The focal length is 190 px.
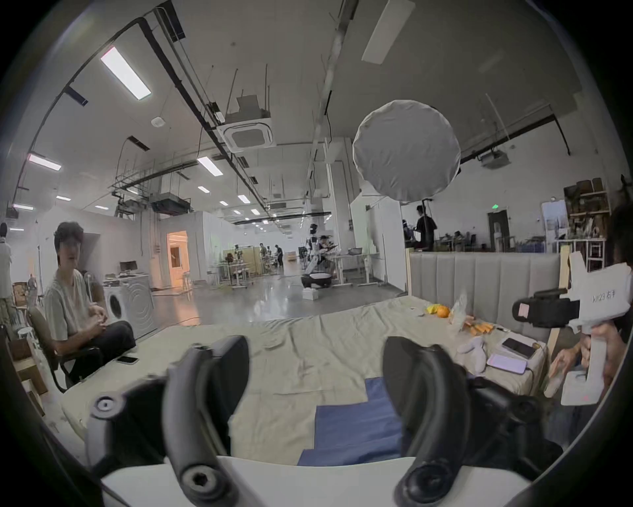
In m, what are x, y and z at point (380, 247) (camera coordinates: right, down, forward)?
(1.429, -0.162, 4.045)

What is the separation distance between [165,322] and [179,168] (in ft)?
14.327

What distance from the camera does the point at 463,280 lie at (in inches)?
33.12

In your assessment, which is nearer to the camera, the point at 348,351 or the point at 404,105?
the point at 348,351

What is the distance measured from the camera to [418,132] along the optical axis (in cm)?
102.3

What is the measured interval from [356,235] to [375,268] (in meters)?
0.984

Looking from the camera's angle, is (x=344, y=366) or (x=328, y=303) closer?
(x=344, y=366)

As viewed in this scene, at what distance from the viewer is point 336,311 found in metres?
2.749

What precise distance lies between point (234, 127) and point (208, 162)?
1.738 m

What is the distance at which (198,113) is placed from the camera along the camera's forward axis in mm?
2390

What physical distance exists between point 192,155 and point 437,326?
802.7 centimetres

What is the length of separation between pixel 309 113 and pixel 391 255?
4.988 metres

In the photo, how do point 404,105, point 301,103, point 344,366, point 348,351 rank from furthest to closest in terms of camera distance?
point 301,103
point 404,105
point 348,351
point 344,366

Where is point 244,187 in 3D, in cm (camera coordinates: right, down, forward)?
(-310.6, -289.1, 740.4)

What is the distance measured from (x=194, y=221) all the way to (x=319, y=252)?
5406 millimetres

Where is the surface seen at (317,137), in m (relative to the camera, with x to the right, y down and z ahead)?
(0.029, -3.762, 5.323)

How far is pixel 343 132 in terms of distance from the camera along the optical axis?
5.850 metres

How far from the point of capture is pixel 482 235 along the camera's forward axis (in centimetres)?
576.2

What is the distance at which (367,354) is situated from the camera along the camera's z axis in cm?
71.4

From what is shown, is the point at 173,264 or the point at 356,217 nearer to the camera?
the point at 356,217

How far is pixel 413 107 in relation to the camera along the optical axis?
90.2 centimetres

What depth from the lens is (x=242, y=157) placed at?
269.31 inches

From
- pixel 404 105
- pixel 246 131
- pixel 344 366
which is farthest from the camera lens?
pixel 246 131
